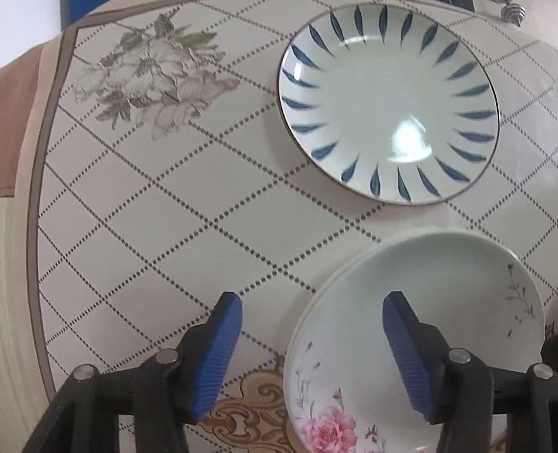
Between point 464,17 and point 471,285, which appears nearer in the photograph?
point 471,285

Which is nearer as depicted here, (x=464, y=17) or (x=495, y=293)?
(x=495, y=293)

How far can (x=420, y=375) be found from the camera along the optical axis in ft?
0.233

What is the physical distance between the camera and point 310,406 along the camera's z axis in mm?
176

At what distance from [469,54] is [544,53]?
0.163 metres

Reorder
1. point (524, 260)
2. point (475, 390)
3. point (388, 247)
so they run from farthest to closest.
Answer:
point (524, 260)
point (388, 247)
point (475, 390)

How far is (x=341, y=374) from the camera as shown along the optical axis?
182mm

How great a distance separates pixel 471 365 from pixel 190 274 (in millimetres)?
198

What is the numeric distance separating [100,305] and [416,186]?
0.281 m

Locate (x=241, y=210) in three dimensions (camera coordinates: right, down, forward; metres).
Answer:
(-0.028, -0.012, 0.222)

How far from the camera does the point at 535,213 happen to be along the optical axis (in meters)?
0.200

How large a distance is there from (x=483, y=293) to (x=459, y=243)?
49mm

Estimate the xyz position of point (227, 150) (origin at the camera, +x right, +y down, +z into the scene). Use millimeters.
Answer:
(-40, -58, 226)

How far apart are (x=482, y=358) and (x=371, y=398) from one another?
9.4 cm

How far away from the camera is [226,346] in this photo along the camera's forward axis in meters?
0.100

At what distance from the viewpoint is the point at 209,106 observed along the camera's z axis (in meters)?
0.230

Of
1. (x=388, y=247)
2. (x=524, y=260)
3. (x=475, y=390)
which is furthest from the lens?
(x=524, y=260)

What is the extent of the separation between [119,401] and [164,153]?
0.202 metres

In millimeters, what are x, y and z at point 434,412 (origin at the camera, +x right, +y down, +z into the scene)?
(38, 49, 59)

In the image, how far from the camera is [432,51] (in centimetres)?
20.7

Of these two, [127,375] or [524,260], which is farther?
[524,260]

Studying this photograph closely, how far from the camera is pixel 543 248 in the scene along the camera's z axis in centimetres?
19.7

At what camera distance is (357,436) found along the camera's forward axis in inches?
7.01
